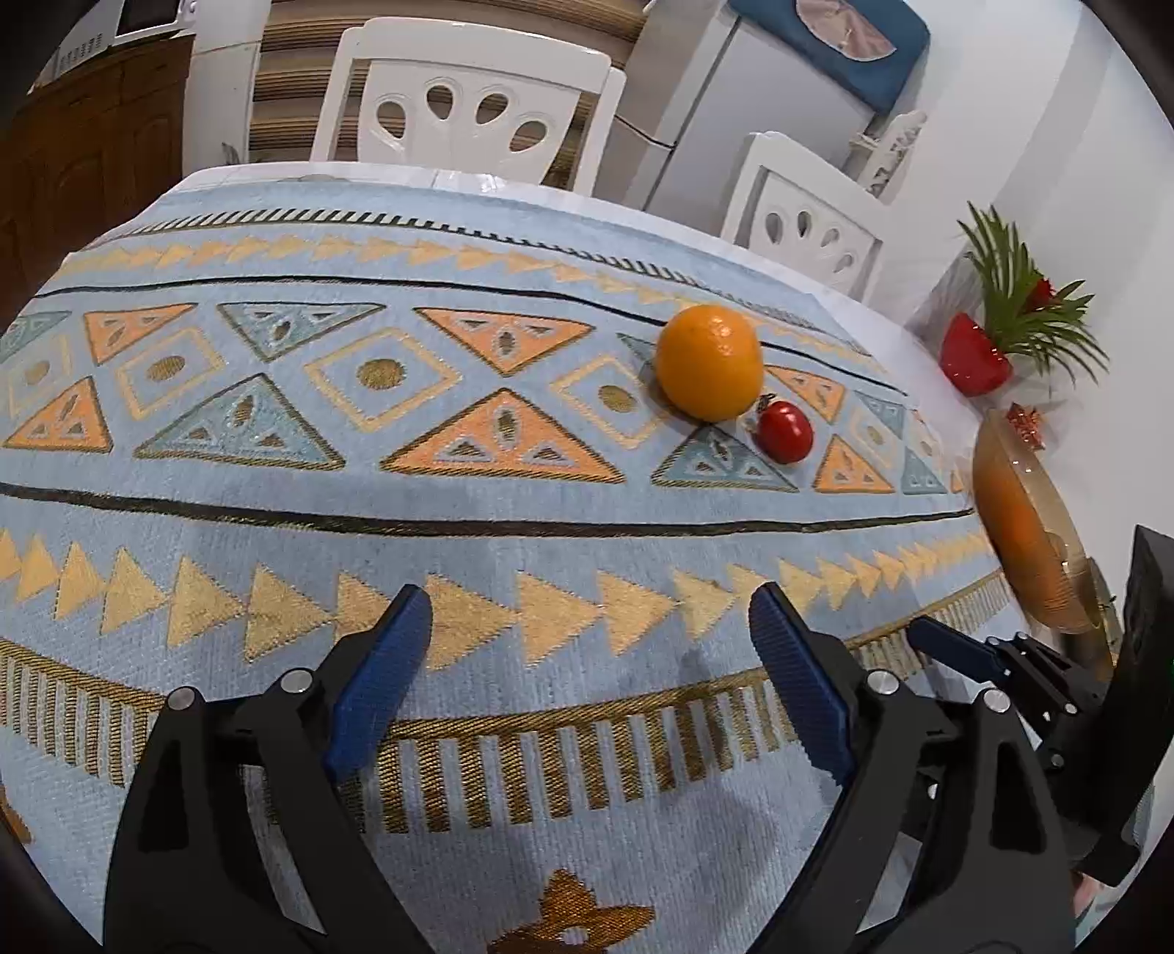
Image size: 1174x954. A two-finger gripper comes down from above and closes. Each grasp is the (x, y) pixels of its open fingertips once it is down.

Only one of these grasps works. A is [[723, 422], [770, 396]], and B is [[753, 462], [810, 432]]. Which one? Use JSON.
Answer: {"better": "B", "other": "slips"}

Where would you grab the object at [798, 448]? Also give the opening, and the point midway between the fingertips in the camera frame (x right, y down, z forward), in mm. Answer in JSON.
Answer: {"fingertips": [[755, 404], [806, 476]], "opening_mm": 47, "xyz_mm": [100, -16, 218]}

